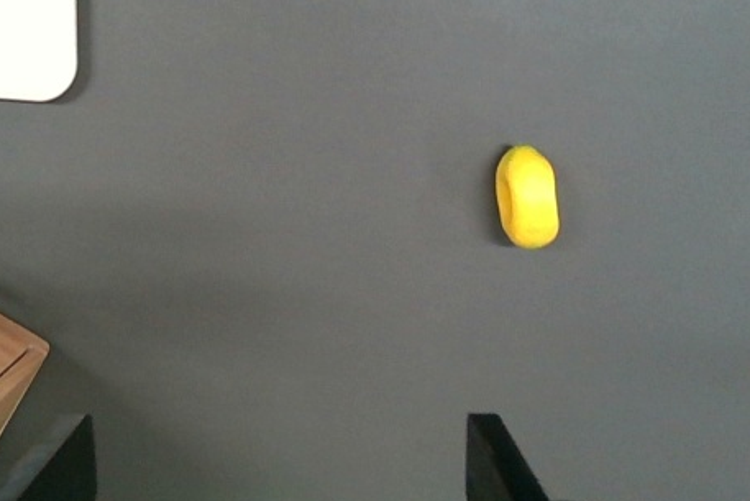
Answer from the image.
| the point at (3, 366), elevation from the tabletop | 6.2 cm. |
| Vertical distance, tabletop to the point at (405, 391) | 0.0 cm. |
